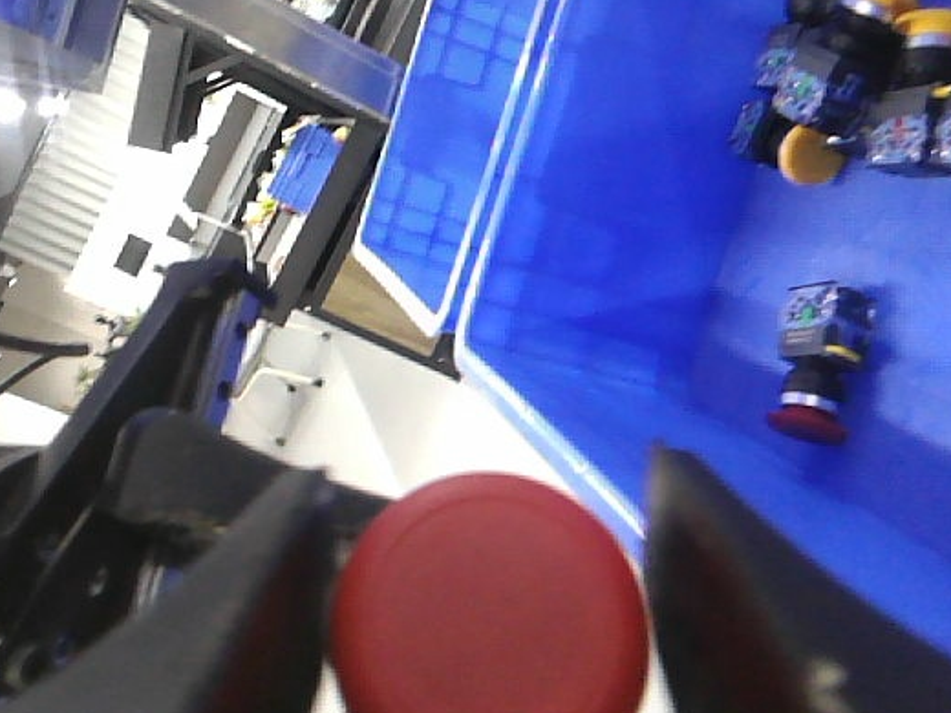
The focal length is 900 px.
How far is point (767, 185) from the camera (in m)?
0.57
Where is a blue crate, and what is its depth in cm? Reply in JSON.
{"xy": [489, 11], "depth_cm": 94.4}
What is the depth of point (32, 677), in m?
0.15
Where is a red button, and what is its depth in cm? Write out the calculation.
Pixel: (489, 611)
Opposite edges: (335, 606), (642, 606)
Size in pixels = 642 - 335 = 307 px
True size ≈ 3.5 cm
Distance = focal length * true size / size in pixels = 900 * 3.5 / 307 = 10.3 cm
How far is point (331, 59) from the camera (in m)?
1.01
